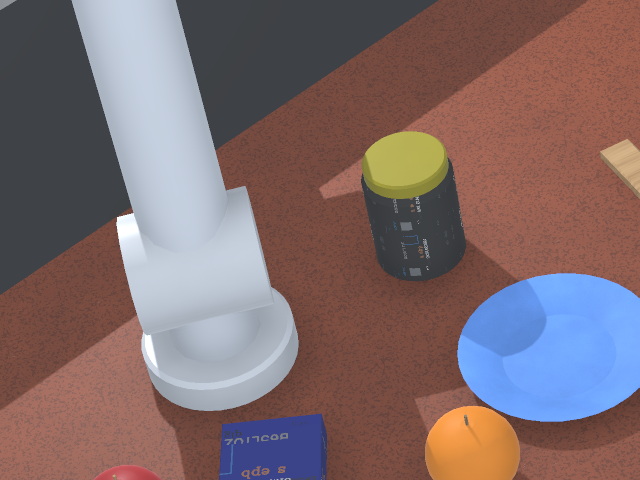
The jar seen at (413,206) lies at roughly 1.81 meters from the camera.
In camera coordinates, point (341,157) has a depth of 2.02 meters.
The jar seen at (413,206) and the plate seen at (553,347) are 0.17 meters apart.
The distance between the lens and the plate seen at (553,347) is 1.79 meters.
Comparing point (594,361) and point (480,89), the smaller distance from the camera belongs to point (594,361).
